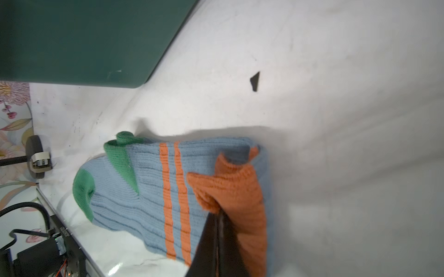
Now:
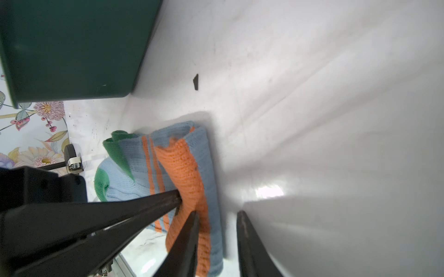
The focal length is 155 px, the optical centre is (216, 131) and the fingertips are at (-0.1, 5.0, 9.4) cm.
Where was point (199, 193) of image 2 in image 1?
[261, 230]
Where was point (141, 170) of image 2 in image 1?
[152, 183]
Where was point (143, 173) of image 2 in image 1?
[155, 187]
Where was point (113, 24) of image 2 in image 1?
out of view
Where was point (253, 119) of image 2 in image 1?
[344, 136]
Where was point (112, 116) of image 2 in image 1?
[108, 110]
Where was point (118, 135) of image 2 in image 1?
[126, 138]
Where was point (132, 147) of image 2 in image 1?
[144, 155]
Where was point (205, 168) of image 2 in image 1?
[270, 200]
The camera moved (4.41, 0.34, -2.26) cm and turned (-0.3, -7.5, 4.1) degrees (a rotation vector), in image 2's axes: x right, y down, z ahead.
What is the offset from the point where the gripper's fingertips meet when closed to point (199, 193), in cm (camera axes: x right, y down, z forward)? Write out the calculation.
In image 1: (261, 230)
Lens distortion: small
Without the rotation = (261, 230) rotated by (0.3, 7.5, -4.1) degrees = (291, 230)
Disparity in x = 291 - 199 = 92 px
Pixels from centre = 291 - 216 = 75 px
Depth = (focal length * move right - pixels from centre * move ahead) / disparity = (155 * 4.41 - 75 * (-2.26)) / 92 = (683.55 - (-169.5)) / 92 = 853.05 / 92 = 9.3 cm
Right of the camera ~ -1.0 cm
Down from the camera ~ 3.5 cm
Offset = (right, down, depth) - fingertips = (-1.0, 3.5, 9.3) - (-0.1, 5.0, 9.4) = (-0.9, -1.5, -0.1) cm
Would closing now pinch that exact spot? maybe
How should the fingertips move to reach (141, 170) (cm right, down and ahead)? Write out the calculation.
In image 1: (152, 183)
Lens distortion: small
Without the rotation = (152, 183) rotated by (0.3, 7.5, -4.1) degrees = (178, 183)
Disparity in x = 178 - 141 = 37 px
Pixels from centre = 178 - 216 = -38 px
Depth = (focal length * move right - pixels from centre * move ahead) / disparity = (155 * 4.41 - (-38) * (-2.26)) / 37 = (683.55 - 85.88) / 37 = 597.67 / 37 = 16.2 cm
Right of the camera ~ -7.8 cm
Down from the camera ~ 3.8 cm
Offset = (right, down, depth) - fingertips = (-7.8, 3.8, 16.2) - (-0.1, 5.0, 9.4) = (-7.7, -1.2, 6.8) cm
Would closing now pinch that exact spot? no
